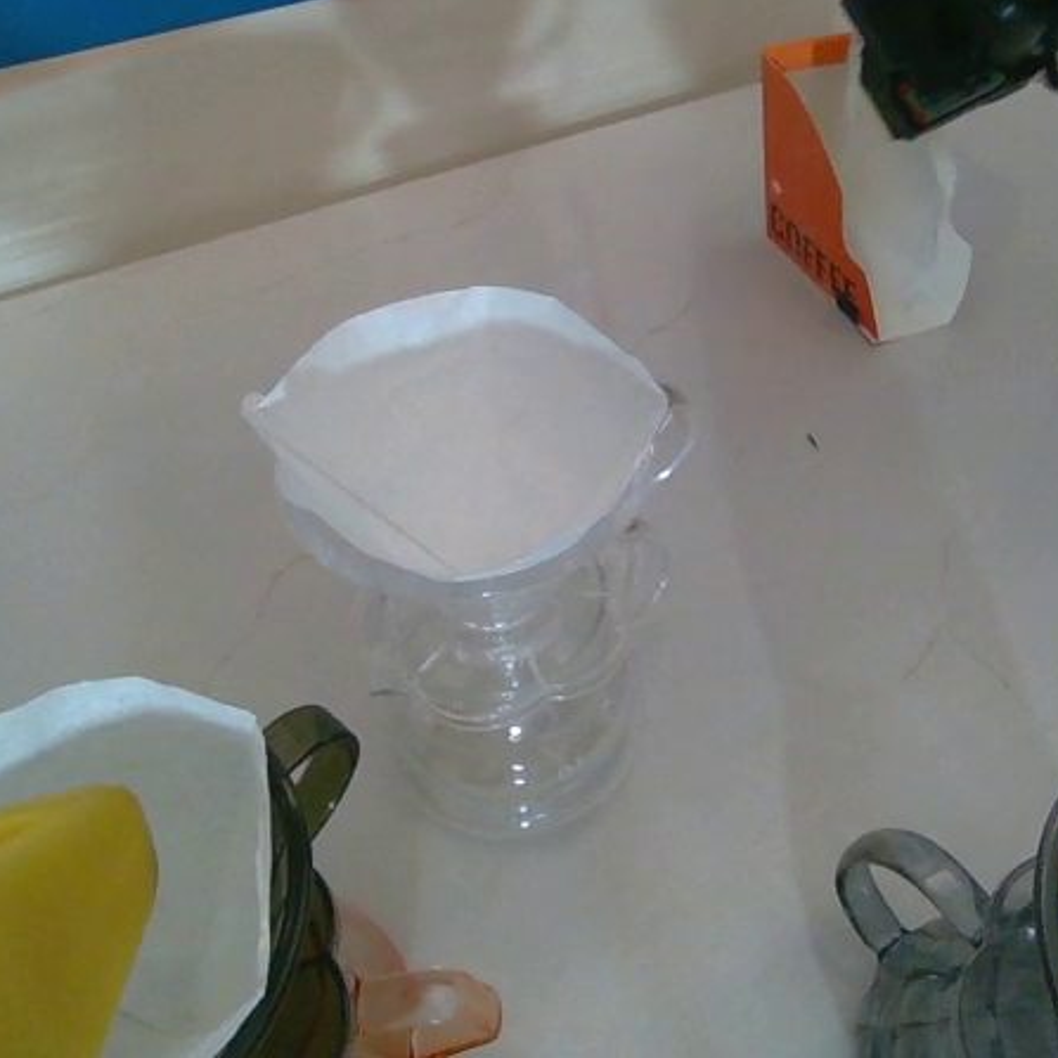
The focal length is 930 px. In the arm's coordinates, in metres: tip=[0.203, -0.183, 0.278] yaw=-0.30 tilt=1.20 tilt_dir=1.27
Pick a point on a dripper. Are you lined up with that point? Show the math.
Dripper: at (514, 715)
Where the gripper would land, going straight down: below the image
Error right in the image ~ -0.030 m
Error up in the image ~ 0.118 m
Image right, in the arm's axes = (cos(yaw), sin(yaw)) = (cos(-0.30), sin(-0.30)) = (0.955, -0.296)
Image up, in the arm's axes = (-sin(yaw), cos(yaw)) = (0.296, 0.955)
Move = error right * image right + error up * image up = -0.030 * (0.955, -0.296) + 0.118 * (0.296, 0.955) = (0.006, 0.122) m
New position = tip + move = (0.203, -0.183) + (0.006, 0.122) = (0.209, -0.061) m
Distance to move = sqrt(0.006**2 + 0.122**2) = 0.122 m
Lined up (within 0.02 m)? 0.122 >= 0.02, so no
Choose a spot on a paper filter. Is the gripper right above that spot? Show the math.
Paper filter: at (467, 434)
Where the gripper would land, going straight down: below the image
Error right in the image ~ -0.039 m
Error up in the image ~ 0.150 m
Image right, in the arm's axes = (cos(yaw), sin(yaw)) = (cos(-0.30), sin(-0.30)) = (0.955, -0.296)
Image up, in the arm's axes = (-sin(yaw), cos(yaw)) = (0.296, 0.955)
Move = error right * image right + error up * image up = -0.039 * (0.955, -0.296) + 0.150 * (0.296, 0.955) = (0.007, 0.155) m
New position = tip + move = (0.203, -0.183) + (0.007, 0.155) = (0.210, -0.028) m
Distance to move = sqrt(0.007**2 + 0.155**2) = 0.155 m
Lined up (within 0.02 m)? 0.155 >= 0.02, so no
